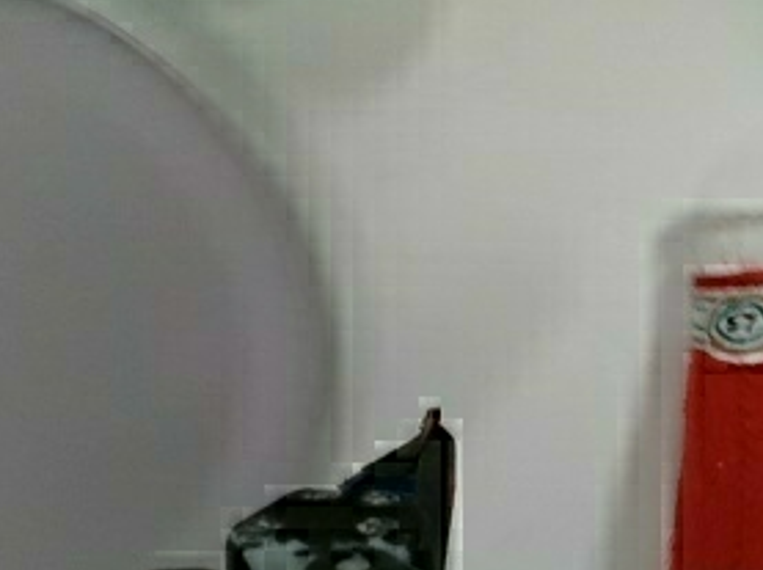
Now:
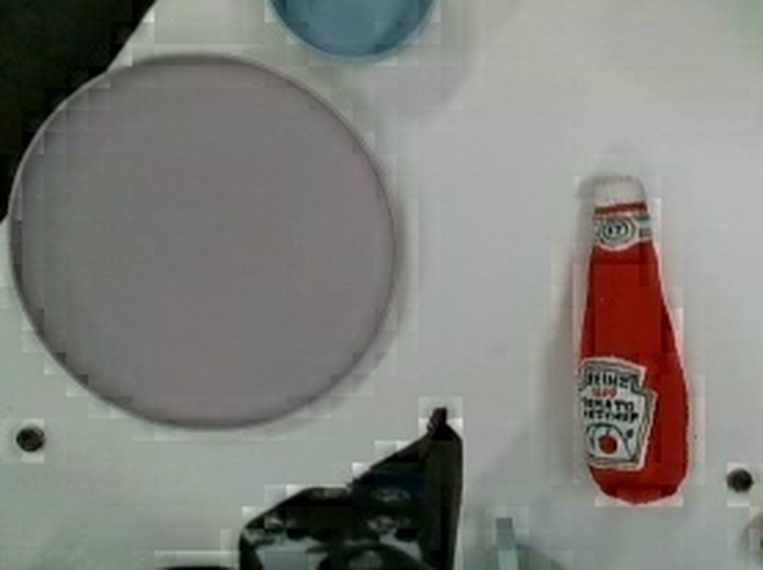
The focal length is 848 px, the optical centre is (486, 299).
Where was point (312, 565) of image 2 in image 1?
on the gripper
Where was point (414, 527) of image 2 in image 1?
on the gripper
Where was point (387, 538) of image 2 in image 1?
on the gripper
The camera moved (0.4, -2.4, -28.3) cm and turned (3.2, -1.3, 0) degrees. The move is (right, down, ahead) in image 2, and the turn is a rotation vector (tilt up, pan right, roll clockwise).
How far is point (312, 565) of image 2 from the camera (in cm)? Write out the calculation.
In image 1: it moves with the camera, so can't triangulate
Depth by eye ≈ 10.8 cm
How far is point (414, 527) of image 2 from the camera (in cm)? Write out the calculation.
In image 1: it moves with the camera, so can't triangulate
Depth by eye ≈ 11.4 cm
